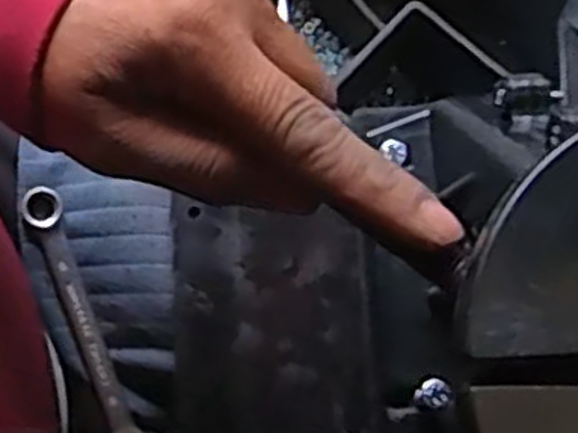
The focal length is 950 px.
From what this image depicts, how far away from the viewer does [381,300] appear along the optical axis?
0.343m

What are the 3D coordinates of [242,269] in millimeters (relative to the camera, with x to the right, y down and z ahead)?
(-20, 23, 407)

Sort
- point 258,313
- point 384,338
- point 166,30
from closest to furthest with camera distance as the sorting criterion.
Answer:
point 166,30 → point 384,338 → point 258,313

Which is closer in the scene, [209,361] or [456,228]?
[456,228]

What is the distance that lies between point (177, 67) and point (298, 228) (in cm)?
16.7

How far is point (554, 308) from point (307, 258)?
204mm

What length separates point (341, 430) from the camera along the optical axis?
38.1 cm

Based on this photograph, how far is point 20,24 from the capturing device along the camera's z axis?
25.2 cm

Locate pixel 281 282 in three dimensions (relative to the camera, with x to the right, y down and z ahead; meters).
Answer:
(-0.003, 0.028, 0.402)

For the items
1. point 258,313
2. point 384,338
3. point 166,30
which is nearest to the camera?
point 166,30

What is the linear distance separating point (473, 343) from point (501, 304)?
0.41 inches

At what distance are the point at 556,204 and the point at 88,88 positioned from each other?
122 mm

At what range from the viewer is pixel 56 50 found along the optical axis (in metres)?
0.249

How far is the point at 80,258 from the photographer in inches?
16.14

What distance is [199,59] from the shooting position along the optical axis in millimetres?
244

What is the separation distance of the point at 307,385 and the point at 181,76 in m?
0.182

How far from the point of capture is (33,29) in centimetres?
25.2

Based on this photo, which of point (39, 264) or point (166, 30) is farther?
point (39, 264)

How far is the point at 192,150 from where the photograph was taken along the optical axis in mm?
257

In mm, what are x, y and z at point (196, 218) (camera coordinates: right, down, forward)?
(-40, 1, 413)

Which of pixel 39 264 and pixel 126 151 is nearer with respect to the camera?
pixel 126 151

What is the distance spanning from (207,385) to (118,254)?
6.9 centimetres

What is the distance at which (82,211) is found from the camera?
0.411 metres
